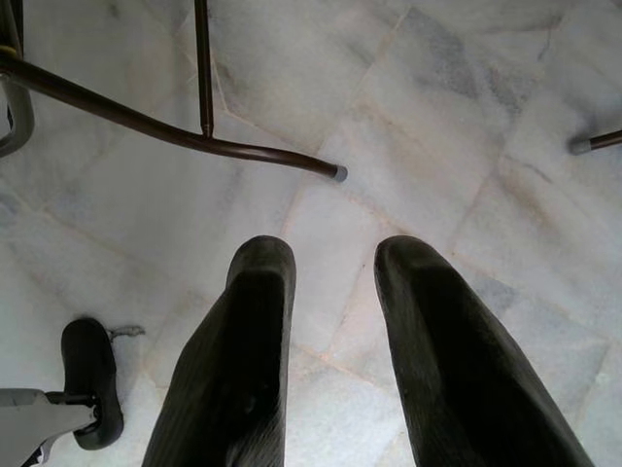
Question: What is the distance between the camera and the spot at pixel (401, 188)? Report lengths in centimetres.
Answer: Roughly 67 centimetres.

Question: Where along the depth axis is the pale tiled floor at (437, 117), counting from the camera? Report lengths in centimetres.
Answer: Roughly 69 centimetres.

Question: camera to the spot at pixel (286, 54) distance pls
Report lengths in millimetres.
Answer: Roughly 680 millimetres.

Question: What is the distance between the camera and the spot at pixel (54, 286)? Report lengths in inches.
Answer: Roughly 25 inches.

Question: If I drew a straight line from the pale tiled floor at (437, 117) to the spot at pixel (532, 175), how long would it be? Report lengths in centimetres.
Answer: Roughly 19 centimetres.

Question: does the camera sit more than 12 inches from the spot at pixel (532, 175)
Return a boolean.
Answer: True

